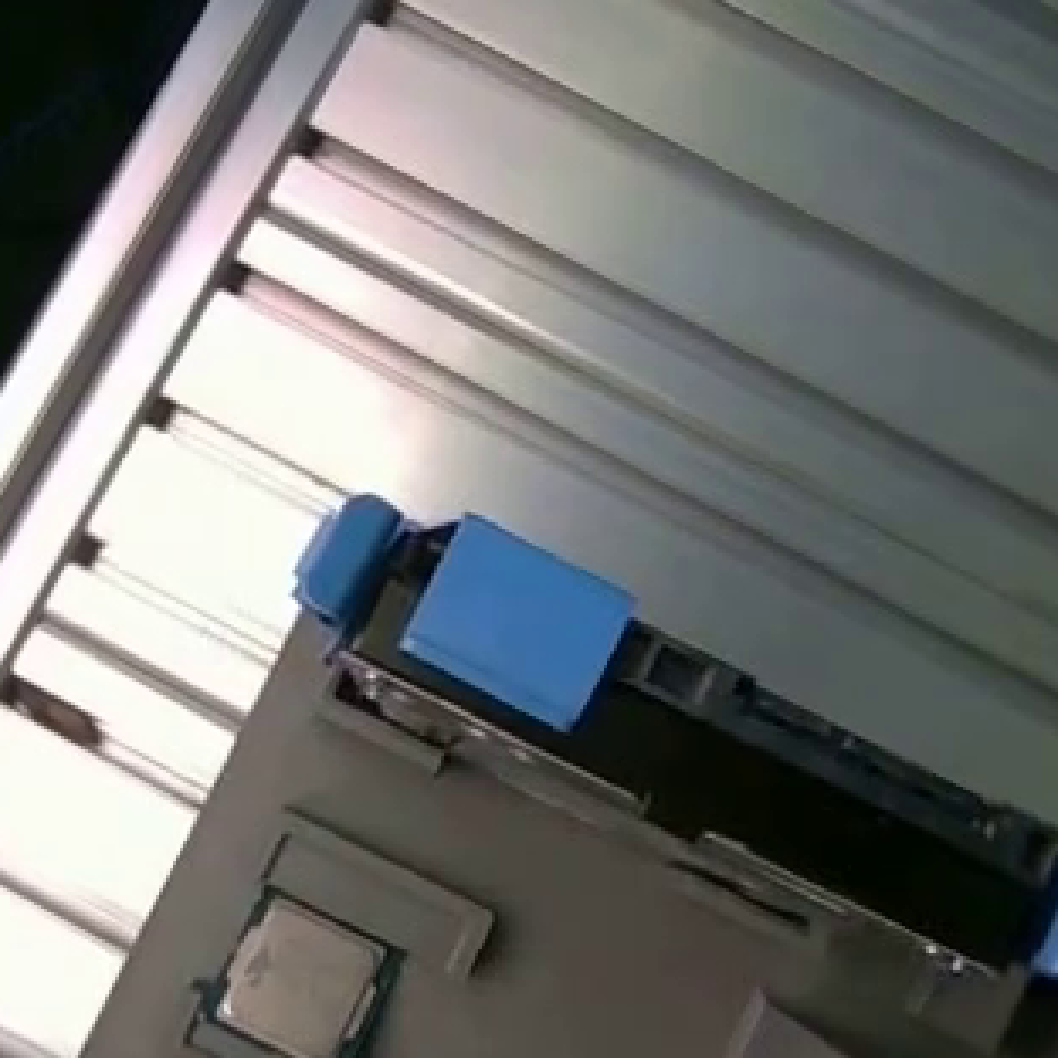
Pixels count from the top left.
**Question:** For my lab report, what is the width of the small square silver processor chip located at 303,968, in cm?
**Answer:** roughly 3.4cm

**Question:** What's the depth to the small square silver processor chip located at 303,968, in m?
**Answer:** It's about 0.319m away.

